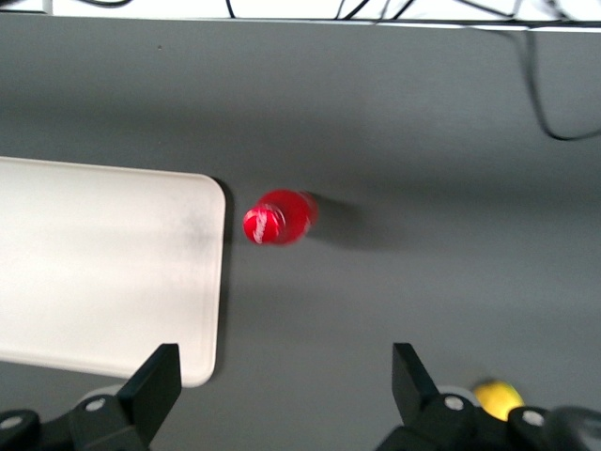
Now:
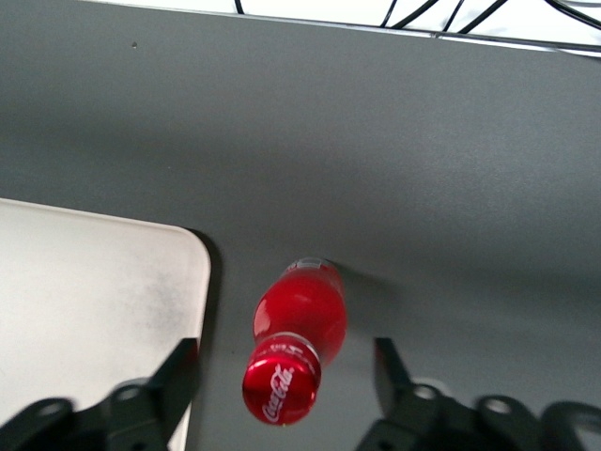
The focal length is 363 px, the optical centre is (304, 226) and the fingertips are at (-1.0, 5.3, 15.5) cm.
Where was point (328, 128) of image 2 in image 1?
[300, 97]
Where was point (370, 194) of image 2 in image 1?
[334, 142]
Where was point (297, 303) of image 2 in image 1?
[275, 197]
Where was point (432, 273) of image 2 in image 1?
[382, 195]
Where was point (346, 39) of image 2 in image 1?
[310, 31]
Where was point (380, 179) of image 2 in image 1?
[340, 131]
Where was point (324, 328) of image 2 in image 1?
[294, 216]
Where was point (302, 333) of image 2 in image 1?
[275, 205]
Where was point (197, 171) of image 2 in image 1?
[211, 135]
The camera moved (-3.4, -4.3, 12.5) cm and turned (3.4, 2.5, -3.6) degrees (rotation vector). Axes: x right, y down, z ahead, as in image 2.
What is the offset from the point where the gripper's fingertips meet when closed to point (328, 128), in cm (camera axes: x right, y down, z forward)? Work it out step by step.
Match in image 1: (300, 97)
Lens distortion: small
Corrected for the turn = (300, 97) rotated by (-3.4, -2.5, 3.6) degrees = (292, 120)
Parallax in x = 292 − 328 = -36 px
Pixels from centre = 292 − 304 = -12 px
Depth = (focal length × move right − pixels from centre × move ahead) ÷ parallax = (363 × (-3.4) − (-12) × 12.5) ÷ (-36) = (-1234.2 − (-150)) ÷ (-36) = -1084.2 ÷ (-36) = 30.1 cm
Right of the camera = (x − centre x) × depth ÷ focal length = (328 − 304) × 30.1 ÷ 363 = 2.0 cm
Down from the camera = (y − centre y) × depth ÷ focal length = (128 − 226) × 30.1 ÷ 363 = -8.1 cm
Offset = (right, down, depth) − fingertips = (2.0, -8.1, 30.1) − (-1.0, 5.3, 15.5) = (3.0, -13.4, 14.6) cm
If I closed now, would that point be between the fingertips? no
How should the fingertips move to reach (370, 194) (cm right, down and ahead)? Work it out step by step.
Match in image 1: (334, 142)
Lens distortion: small
Corrected for the turn = (334, 142) rotated by (-3.4, -2.5, 3.6) degrees = (322, 166)
Parallax in x = 322 − 370 = -48 px
Pixels from centre = 322 − 304 = 18 px
Depth = (focal length × move right − pixels from centre × move ahead) ÷ parallax = (363 × (-3.4) − 18 × 12.5) ÷ (-48) = (-1234.2 − 225) ÷ (-48) = -1459.2 ÷ (-48) = 30.4 cm
Right of the camera = (x − centre x) × depth ÷ focal length = (370 − 304) × 30.4 ÷ 363 = 5.5 cm
Down from the camera = (y − centre y) × depth ÷ focal length = (194 − 226) × 30.4 ÷ 363 = -2.7 cm
Offset = (right, down, depth) − fingertips = (5.5, -2.7, 30.4) − (-1.0, 5.3, 15.5) = (6.5, -8.0, 14.9) cm
If I closed now, would that point be between the fingertips? no
